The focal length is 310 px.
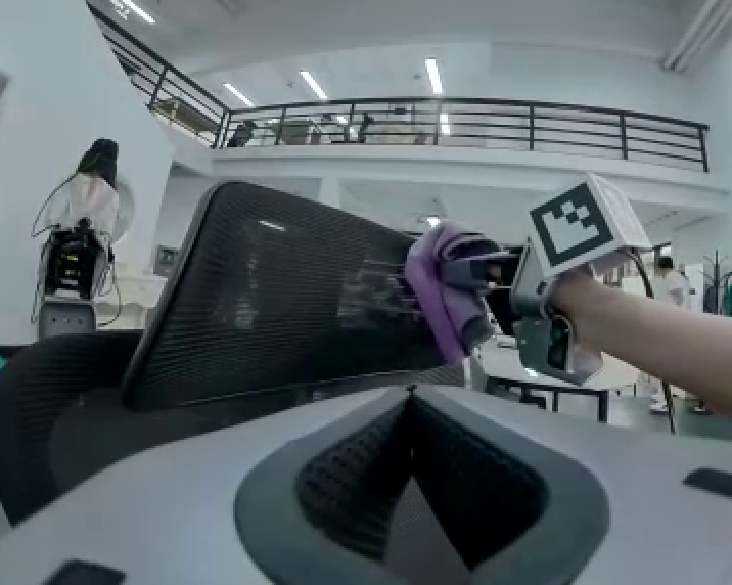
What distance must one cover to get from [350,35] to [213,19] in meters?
3.249

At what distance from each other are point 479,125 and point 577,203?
14.021 ft

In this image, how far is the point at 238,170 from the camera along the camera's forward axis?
4.634m

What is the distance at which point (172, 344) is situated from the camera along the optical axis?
0.178 m

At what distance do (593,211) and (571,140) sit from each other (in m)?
4.384

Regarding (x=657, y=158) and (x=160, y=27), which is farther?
(x=160, y=27)

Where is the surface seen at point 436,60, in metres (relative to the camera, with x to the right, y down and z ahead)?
(1.240, -4.353, 4.667)

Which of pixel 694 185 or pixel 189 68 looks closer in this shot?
pixel 694 185

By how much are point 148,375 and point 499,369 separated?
138.5cm

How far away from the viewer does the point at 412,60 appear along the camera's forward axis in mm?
4853

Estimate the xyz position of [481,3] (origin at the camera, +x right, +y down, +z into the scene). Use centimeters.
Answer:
(168.0, -444.0, 325.2)

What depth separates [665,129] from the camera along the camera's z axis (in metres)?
2.548

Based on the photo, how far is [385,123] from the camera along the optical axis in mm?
3984

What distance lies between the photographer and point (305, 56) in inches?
187.84

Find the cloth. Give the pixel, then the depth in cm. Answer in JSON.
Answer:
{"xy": [440, 285], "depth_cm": 31.4}

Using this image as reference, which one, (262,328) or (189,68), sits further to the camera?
(189,68)

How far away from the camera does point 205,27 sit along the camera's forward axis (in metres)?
4.888

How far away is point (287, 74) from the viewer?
6.015 metres
